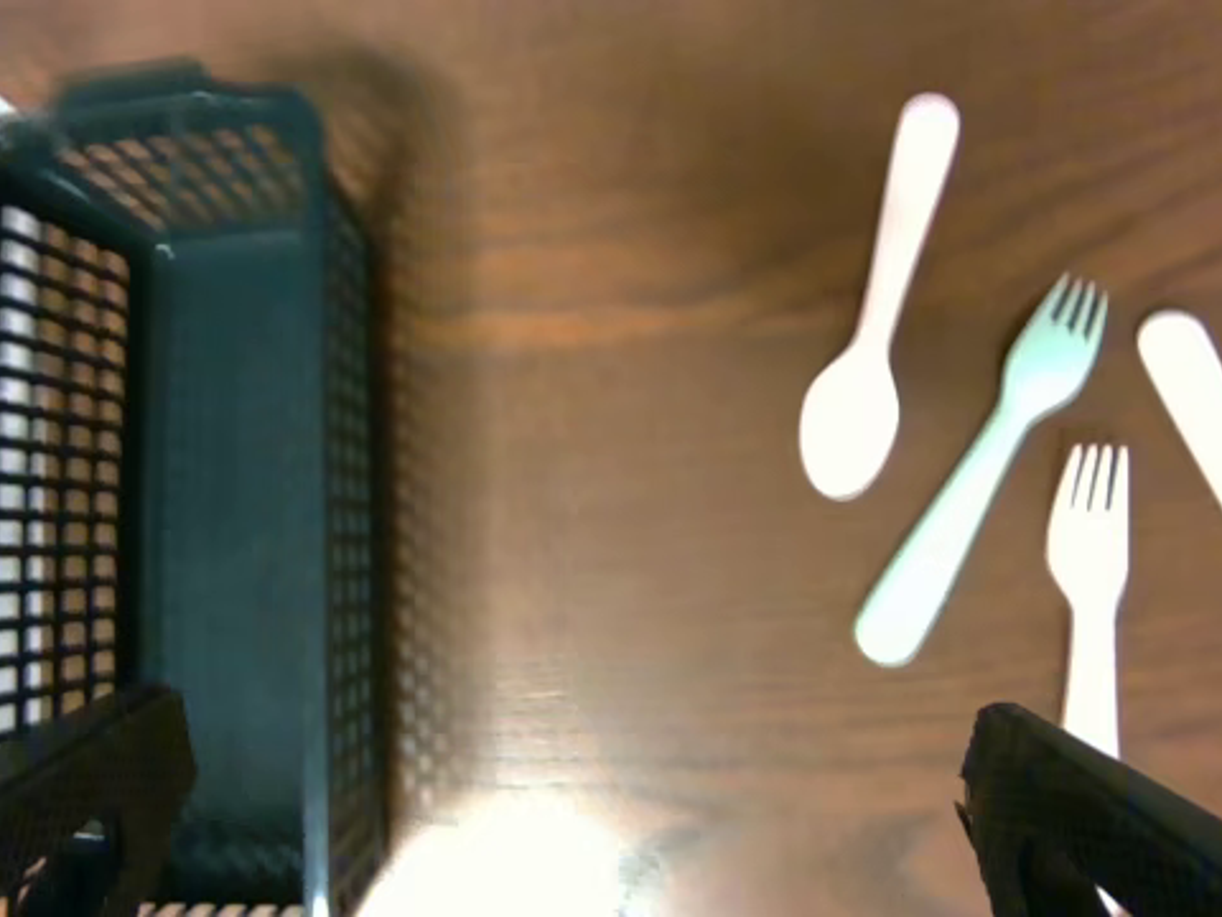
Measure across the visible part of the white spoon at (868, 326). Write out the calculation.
Real size ≈ 15.8 cm
Opposite edges: (833, 498), (917, 96)
Apparent size = √((917 − 833)² + (498 − 96)²) = 411 px
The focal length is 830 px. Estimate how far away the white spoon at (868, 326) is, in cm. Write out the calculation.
Distance = focal length × real size / apparent size = 830 × 15.8 / 411 = 31.9 cm
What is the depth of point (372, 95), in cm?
35.1
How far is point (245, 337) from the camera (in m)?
0.345
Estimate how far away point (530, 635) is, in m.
0.318
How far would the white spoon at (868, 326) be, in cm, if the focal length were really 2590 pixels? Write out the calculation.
Distance = focal length × real size / apparent size = 2590 × 15.8 / 411 = 99.6 cm
